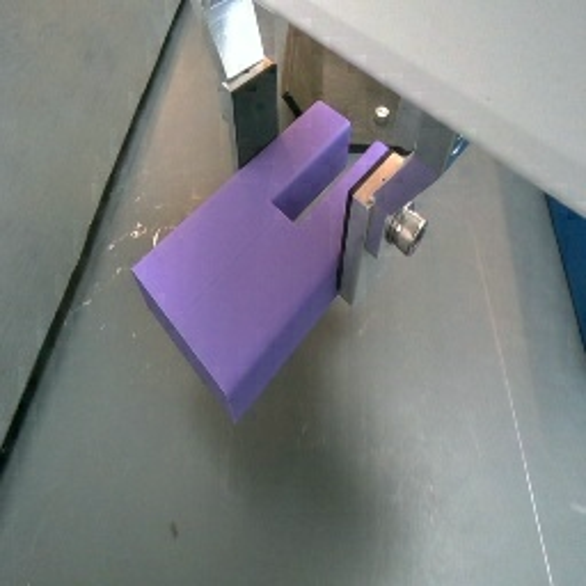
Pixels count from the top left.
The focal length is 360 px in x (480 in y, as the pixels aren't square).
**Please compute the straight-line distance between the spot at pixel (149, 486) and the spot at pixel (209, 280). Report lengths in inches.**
Approximately 3.6 inches.

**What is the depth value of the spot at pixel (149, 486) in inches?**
Approximately 6.6 inches.

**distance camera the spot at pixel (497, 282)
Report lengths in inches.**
Approximately 8.5 inches.

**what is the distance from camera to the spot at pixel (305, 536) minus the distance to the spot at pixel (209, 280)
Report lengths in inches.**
Approximately 1.1 inches.

